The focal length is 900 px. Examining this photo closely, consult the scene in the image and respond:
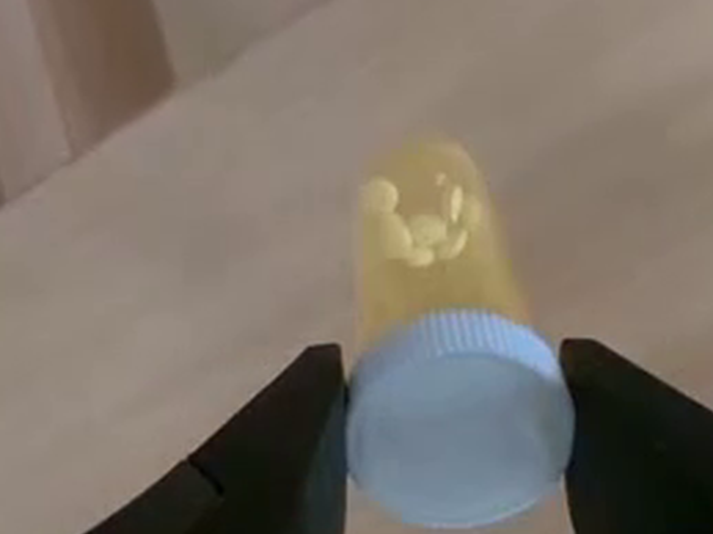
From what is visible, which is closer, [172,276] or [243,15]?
[172,276]

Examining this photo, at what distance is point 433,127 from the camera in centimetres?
18.1

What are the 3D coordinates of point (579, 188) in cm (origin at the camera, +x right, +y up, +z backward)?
(4.6, 1.6, -18.2)

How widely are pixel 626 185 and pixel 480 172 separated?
30 millimetres

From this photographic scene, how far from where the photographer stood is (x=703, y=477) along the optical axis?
0.070 m

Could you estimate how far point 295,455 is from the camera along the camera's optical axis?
76 millimetres

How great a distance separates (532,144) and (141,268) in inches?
3.32

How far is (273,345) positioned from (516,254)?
0.053 m

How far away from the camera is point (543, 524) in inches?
7.50

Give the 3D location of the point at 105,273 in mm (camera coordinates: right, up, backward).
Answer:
(-51, -1, -184)

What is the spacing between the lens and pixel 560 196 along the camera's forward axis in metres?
0.182

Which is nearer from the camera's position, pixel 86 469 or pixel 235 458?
pixel 235 458

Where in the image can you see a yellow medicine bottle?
(425, 227)

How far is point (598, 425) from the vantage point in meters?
0.087

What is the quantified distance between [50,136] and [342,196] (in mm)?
182

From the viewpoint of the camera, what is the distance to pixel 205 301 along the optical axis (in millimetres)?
184

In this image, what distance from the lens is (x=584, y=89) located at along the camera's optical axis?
18.1 cm

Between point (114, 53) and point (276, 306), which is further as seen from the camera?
point (114, 53)
